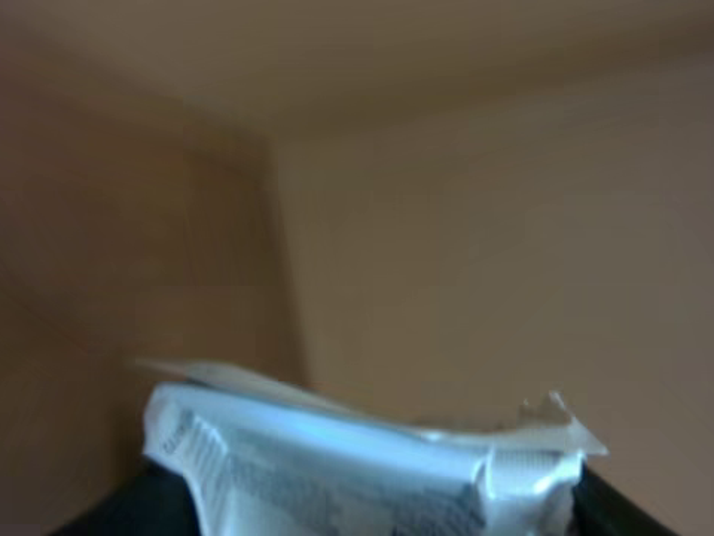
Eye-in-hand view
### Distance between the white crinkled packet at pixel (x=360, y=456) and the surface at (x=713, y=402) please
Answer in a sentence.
The white crinkled packet at pixel (x=360, y=456) and the surface at (x=713, y=402) are 534 mm apart.

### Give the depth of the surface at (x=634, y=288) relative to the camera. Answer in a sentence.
The estimated depth of the surface at (x=634, y=288) from the camera is 483 mm.

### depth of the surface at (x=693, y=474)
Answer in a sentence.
The estimated depth of the surface at (x=693, y=474) from the camera is 472 mm.

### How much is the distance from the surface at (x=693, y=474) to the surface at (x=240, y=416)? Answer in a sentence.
The vector from the surface at (x=693, y=474) to the surface at (x=240, y=416) has a length of 560 mm.

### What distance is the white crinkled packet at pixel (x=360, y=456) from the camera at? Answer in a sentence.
The photo places the white crinkled packet at pixel (x=360, y=456) at a depth of 76 mm.

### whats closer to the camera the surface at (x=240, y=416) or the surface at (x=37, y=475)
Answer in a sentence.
Comparing the surface at (x=240, y=416) with the surface at (x=37, y=475), the nearer to the camera is the surface at (x=240, y=416).

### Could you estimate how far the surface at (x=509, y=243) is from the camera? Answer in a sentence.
The camera is separated from the surface at (x=509, y=243) by 516 mm.

